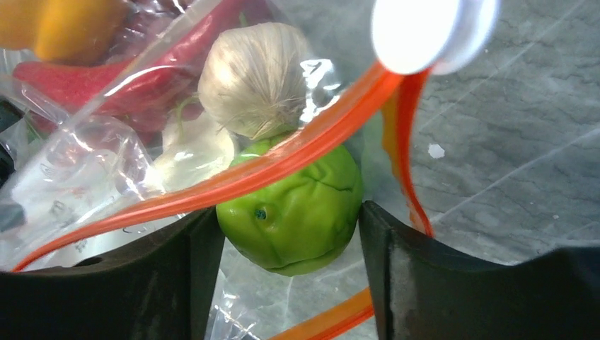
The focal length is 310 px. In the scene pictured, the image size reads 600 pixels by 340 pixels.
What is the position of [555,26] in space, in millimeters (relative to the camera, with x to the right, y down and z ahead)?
(89, -50, 108)

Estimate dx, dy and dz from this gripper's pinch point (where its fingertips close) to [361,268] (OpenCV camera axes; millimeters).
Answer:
(40, 42, 39)

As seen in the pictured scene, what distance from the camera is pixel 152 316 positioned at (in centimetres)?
7.3

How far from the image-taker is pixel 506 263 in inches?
5.75

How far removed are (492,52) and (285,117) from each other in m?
0.085

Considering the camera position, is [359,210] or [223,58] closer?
[223,58]

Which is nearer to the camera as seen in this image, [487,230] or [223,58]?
[223,58]

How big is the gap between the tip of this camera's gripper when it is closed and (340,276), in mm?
77

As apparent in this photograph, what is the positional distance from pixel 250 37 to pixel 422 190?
0.106 meters

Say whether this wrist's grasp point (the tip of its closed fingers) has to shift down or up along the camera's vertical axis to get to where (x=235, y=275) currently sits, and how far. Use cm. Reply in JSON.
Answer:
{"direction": "down", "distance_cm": 7.0}

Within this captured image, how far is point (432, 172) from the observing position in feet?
0.482

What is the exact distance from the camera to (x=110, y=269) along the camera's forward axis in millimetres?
64

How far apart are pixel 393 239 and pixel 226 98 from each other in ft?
0.256

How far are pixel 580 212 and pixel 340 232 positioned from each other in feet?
0.325

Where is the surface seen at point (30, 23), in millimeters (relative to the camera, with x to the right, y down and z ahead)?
(-133, -71, 148)

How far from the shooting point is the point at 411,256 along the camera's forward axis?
0.252ft

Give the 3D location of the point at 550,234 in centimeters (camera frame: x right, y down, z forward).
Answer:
(10.7, 2.9, 13.3)

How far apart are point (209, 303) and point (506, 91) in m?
0.144

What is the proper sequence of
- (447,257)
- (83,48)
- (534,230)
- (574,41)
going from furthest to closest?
(83,48) → (534,230) → (574,41) → (447,257)

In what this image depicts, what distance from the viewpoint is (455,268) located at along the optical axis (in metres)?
0.061

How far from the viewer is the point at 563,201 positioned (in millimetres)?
126

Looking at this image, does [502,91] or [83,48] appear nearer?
[502,91]

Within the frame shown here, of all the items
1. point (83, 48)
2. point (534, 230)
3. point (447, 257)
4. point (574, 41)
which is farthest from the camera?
point (83, 48)

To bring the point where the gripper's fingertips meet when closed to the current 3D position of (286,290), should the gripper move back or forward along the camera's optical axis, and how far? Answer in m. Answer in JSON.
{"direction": "forward", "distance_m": 0.081}

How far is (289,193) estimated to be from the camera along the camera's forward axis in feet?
0.375

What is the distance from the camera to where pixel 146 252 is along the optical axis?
0.269 feet
